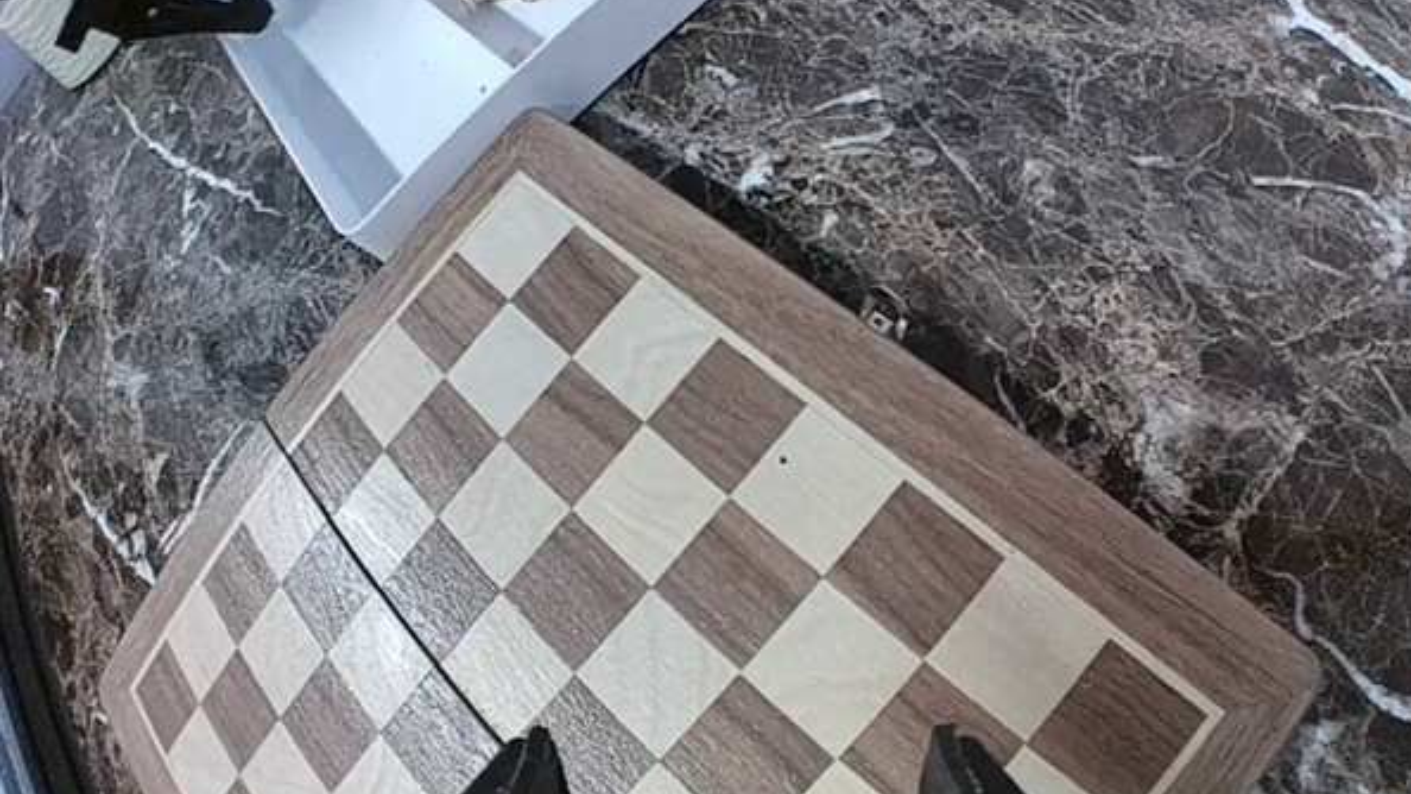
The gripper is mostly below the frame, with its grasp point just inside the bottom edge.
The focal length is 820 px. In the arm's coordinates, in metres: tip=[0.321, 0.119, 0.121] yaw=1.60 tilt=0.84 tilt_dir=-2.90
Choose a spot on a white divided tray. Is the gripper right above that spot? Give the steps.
White divided tray: pixel (388, 84)
Going straight down, the gripper lands at: (832, 729)
Error right in the picture ≈ -0.187 m
Error up in the picture ≈ 0.249 m
Picture right, in the arm's axes = (cos(yaw), sin(yaw)) = (cos(1.60), sin(1.60)) = (-0.029, 1.000)
Picture up, in the arm's axes = (-sin(yaw), cos(yaw)) = (-1.000, -0.029)
Move = error right * picture right + error up * picture up = -0.187 * (-0.029, 1.000) + 0.249 * (-1.000, -0.029) = (-0.244, -0.194) m
New position = tip + move = (0.321, 0.119) + (-0.244, -0.194) = (0.077, -0.075) m
Length of the move = sqrt((-0.244)^2 + (-0.194)^2) = 0.312 m
Lined up (within 0.02 m)? 0.312 >= 0.02, so no
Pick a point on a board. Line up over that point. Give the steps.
Board: pixel (599, 483)
Going straight down, the gripper lands at: (832, 729)
Error right in the picture ≈ -0.059 m
Error up in the picture ≈ 0.062 m
Picture right, in the arm's axes = (cos(yaw), sin(yaw)) = (cos(1.60), sin(1.60)) = (-0.029, 1.000)
Picture up, in the arm's axes = (-sin(yaw), cos(yaw)) = (-1.000, -0.029)
Move = error right * picture right + error up * picture up = -0.059 * (-0.029, 1.000) + 0.062 * (-1.000, -0.029) = (-0.060, -0.061) m
New position = tip + move = (0.321, 0.119) + (-0.060, -0.061) = (0.261, 0.058) m
Length of the move = sqrt((-0.060)^2 + (-0.061)^2) = 0.086 m
Lined up to begin with (within 0.02 m)? 0.086 >= 0.02, so no
